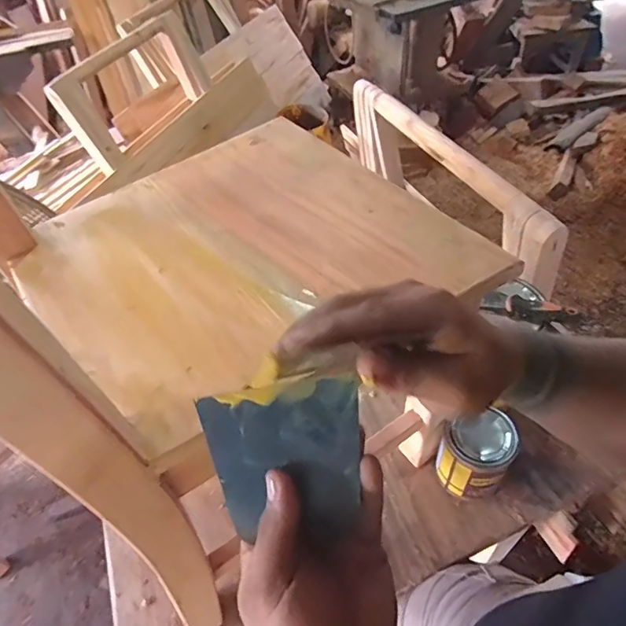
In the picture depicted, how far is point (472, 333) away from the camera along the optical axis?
266mm

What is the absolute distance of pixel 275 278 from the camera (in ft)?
1.577

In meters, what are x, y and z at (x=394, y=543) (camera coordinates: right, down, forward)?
(0.122, 0.345, 0.704)

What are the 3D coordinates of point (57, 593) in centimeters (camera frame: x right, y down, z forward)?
(-71.9, 79.0, 132.8)

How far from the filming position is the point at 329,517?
29.5 cm

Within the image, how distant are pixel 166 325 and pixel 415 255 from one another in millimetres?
258

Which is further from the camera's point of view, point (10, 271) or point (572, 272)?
point (572, 272)

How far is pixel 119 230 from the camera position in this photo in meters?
0.559

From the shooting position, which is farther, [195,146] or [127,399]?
[195,146]

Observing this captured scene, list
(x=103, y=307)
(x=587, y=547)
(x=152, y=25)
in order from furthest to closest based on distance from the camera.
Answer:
(x=152, y=25) → (x=587, y=547) → (x=103, y=307)

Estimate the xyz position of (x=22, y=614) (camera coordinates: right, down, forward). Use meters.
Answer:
(-0.786, 0.816, 1.275)

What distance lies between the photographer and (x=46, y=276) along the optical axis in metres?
0.515

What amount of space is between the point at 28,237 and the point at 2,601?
4.134 ft

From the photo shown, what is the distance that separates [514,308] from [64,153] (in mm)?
2107

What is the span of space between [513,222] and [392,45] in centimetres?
212.1

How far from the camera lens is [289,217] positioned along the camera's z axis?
55.1 cm

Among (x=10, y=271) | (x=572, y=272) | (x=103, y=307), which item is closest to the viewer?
(x=103, y=307)

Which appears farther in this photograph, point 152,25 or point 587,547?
point 152,25

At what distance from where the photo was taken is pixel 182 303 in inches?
18.54

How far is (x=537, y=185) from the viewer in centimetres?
222.2

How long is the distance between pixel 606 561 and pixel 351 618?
1.384 metres

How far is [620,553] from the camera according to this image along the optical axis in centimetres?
132.9

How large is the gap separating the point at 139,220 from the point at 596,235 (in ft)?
7.224
